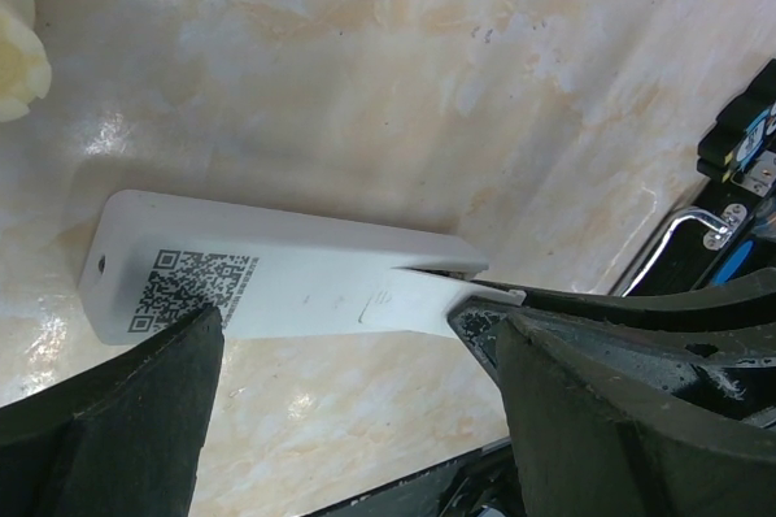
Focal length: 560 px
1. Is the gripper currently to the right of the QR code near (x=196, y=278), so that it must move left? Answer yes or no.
yes
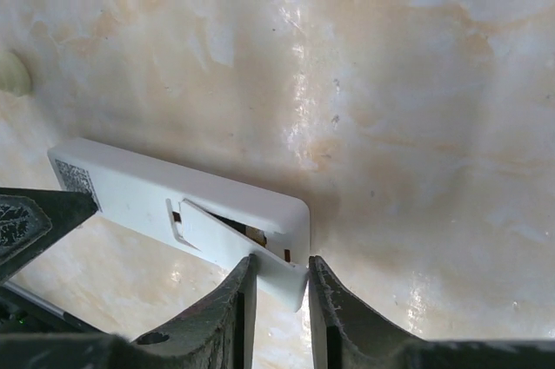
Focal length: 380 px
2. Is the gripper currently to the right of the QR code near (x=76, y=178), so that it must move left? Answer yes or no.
yes
